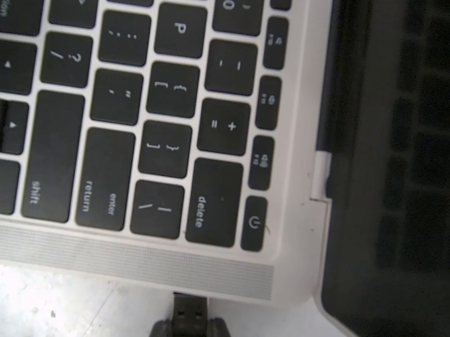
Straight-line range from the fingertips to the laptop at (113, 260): 3.7 centimeters.
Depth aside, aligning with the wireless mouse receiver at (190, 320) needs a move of 0.0 centimeters left and 0.7 centimeters up.
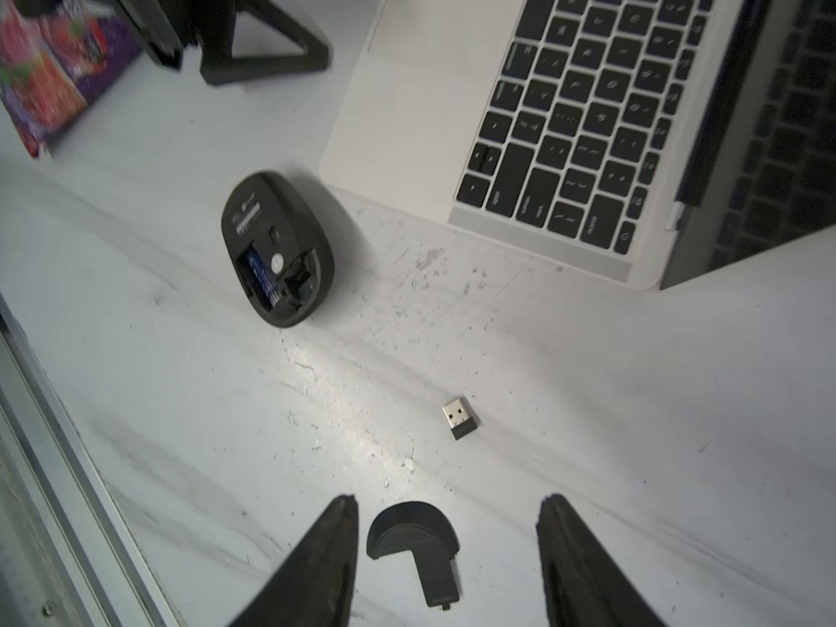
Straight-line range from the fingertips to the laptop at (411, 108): 23.0 centimeters.
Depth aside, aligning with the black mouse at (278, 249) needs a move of 10.6 centimeters left and 2.5 centimeters up.
